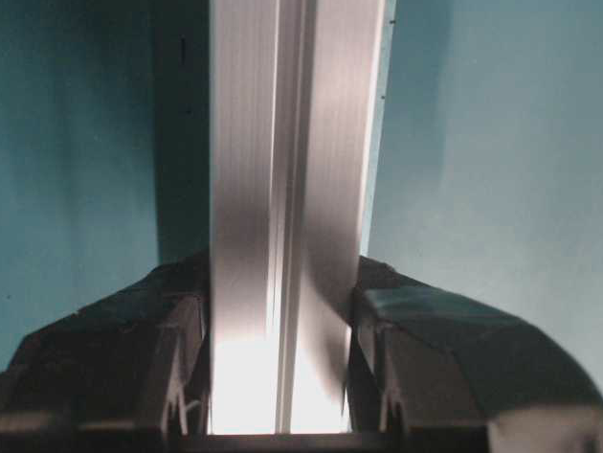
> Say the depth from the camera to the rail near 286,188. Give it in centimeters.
About 11.5 centimeters.
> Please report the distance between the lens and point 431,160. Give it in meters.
The depth is 0.180 meters.
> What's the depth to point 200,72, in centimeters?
It's roughly 17.3 centimeters from the lens.
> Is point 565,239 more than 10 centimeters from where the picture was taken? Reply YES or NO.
YES
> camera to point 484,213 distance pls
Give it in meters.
Maybe 0.185 meters.
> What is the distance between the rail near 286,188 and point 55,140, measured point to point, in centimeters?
9.1 centimeters
